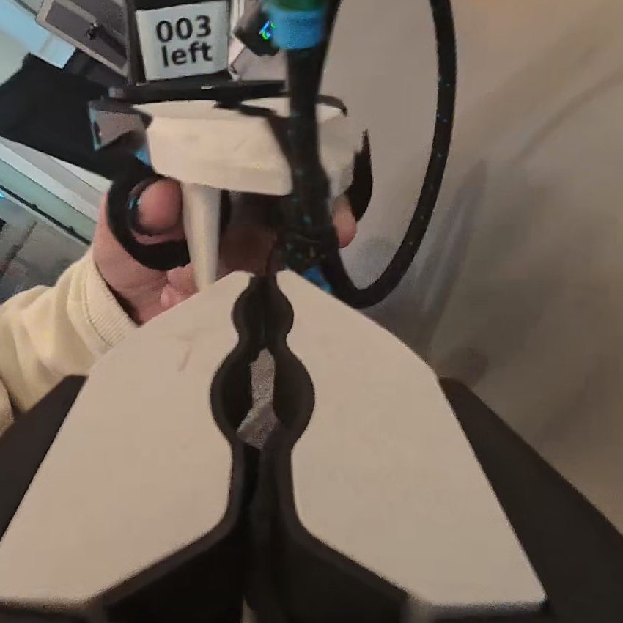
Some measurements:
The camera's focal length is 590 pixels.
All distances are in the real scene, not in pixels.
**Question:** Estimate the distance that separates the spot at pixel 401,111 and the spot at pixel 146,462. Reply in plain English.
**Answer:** The spot at pixel 401,111 and the spot at pixel 146,462 are 13.2 inches apart.

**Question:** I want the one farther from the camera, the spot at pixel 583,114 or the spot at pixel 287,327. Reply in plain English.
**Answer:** In terms of distance to the camera, between the spot at pixel 583,114 and the spot at pixel 287,327 the larger belongs to the spot at pixel 583,114.

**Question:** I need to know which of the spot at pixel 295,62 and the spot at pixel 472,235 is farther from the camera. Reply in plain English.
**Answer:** Depth comparison of the spot at pixel 295,62 and the spot at pixel 472,235: the farther is the spot at pixel 472,235.

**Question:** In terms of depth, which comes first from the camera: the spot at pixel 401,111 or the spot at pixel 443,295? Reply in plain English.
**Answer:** The nearer to the camera, of the spot at pixel 401,111 and the spot at pixel 443,295, is the spot at pixel 443,295.

